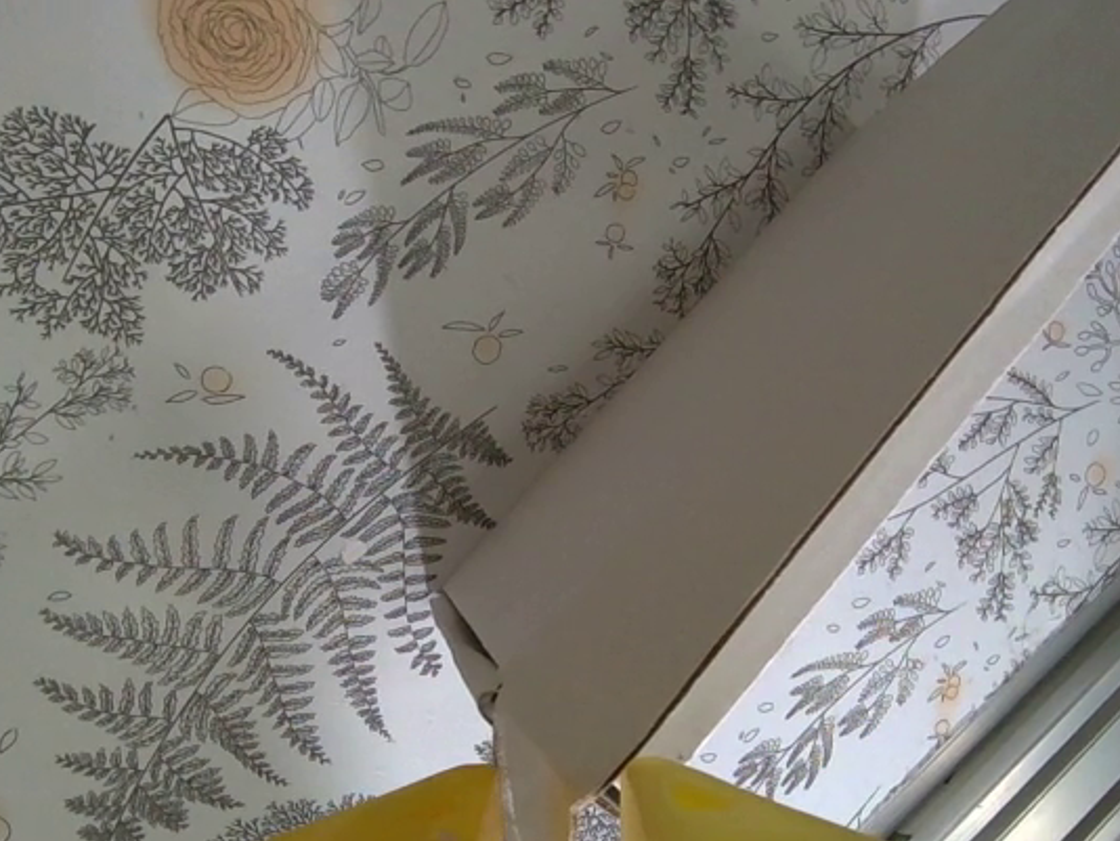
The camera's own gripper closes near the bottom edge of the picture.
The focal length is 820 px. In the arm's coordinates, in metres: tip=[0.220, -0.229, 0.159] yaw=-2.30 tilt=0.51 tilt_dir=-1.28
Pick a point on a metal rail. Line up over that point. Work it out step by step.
Metal rail: pixel (1108, 777)
Going straight down, the gripper lands at: (419, 614)
Error right in the image ≈ 0.259 m
Error up in the image ≈ -0.080 m
Image right, in the arm's axes = (cos(yaw), sin(yaw)) = (cos(-2.30), sin(-2.30)) = (-0.666, -0.746)
Image up, in the arm's axes = (-sin(yaw), cos(yaw)) = (0.746, -0.666)
Move = error right · image right + error up · image up = 0.259 · (-0.666, -0.746) + (-0.080) · (0.746, -0.666) = (-0.232, -0.140) m
Goal = tip + move = (0.220, -0.229) + (-0.232, -0.140) = (-0.012, -0.369) m
Distance to move = √((-0.232)² + (-0.140)²) = 0.271 m
Already lined up (within 0.02 m)? 0.271 ≥ 0.02, so no
